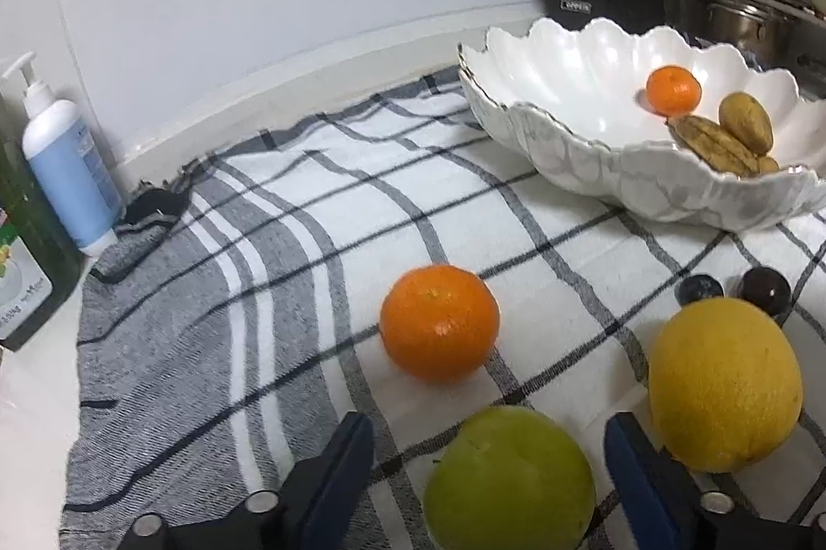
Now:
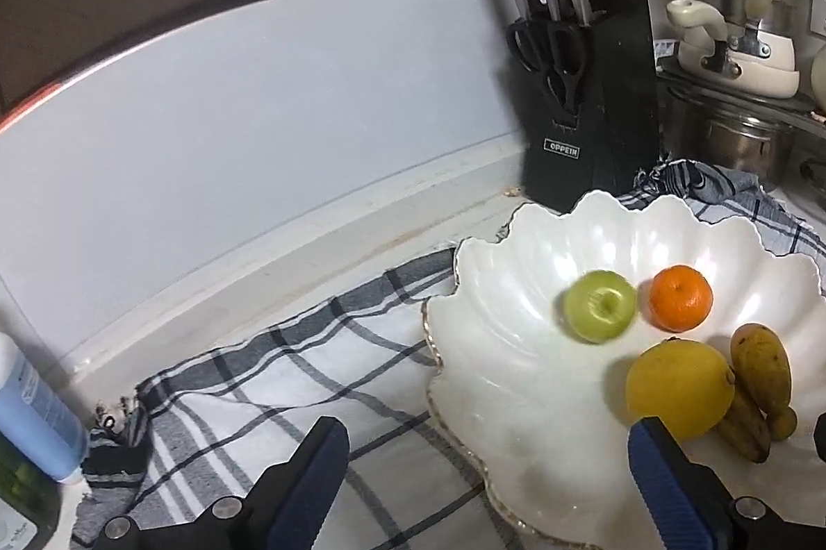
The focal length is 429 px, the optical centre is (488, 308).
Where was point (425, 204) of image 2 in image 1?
[457, 43]
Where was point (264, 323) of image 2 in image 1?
[311, 112]
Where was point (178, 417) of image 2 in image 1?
[220, 179]
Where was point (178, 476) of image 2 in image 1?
[212, 213]
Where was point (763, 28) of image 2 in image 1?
out of view
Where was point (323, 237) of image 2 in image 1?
[369, 54]
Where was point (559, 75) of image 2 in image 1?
out of view
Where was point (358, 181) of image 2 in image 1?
[402, 17]
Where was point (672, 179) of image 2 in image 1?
hidden
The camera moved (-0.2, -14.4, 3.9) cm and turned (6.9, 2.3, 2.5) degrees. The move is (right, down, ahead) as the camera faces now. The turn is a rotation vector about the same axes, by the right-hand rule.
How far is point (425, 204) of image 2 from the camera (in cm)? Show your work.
In image 1: (457, 43)
Lens distortion: too large to triangulate
Depth ~ 40.9 cm
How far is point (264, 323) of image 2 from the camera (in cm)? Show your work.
In image 1: (311, 112)
Lens distortion: too large to triangulate
Depth ~ 32.4 cm
